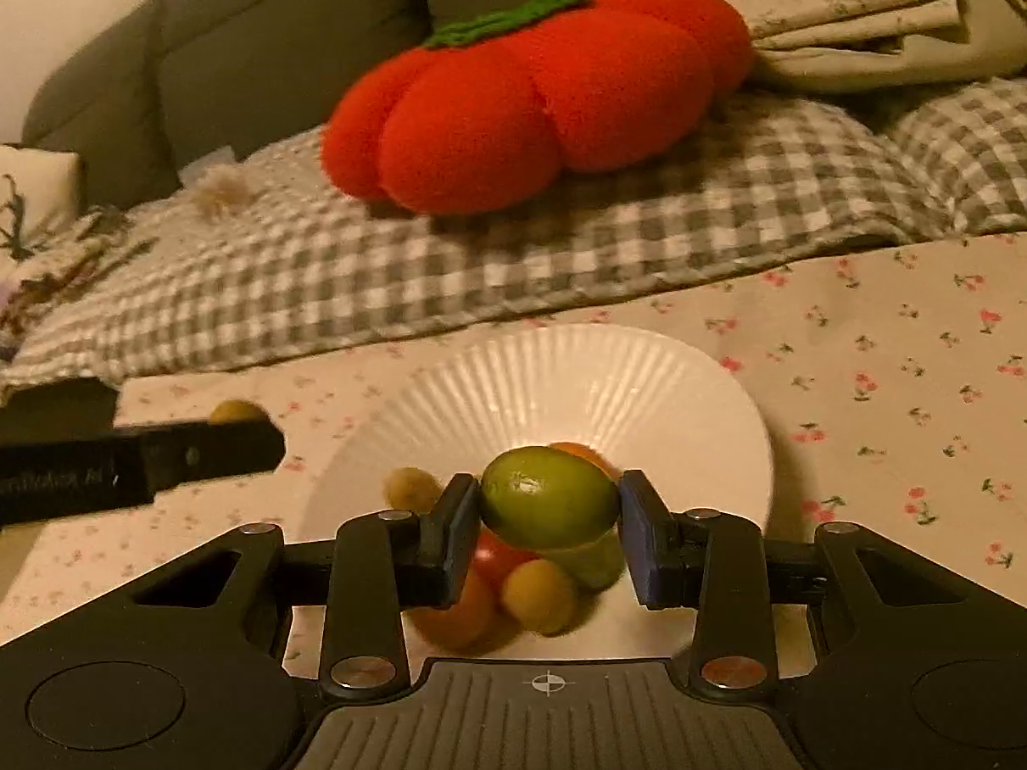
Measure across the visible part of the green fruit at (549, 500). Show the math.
True size ≈ 2.2 cm
Endpoints: (549, 449), (549, 549)
Size in the image = 549 − 449 = 100 px
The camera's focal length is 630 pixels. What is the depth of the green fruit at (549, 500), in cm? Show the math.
Distance from the camera = focal length × true size ÷ size in the image = 630 × 2.2 ÷ 100 = 13.9 cm
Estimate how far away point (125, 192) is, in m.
1.033
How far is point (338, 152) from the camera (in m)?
0.457
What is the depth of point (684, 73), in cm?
38.5
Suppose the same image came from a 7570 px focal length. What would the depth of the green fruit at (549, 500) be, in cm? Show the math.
Distance from the camera = focal length × true size ÷ size in the image = 7570 × 2.2 ÷ 100 = 166.5 cm
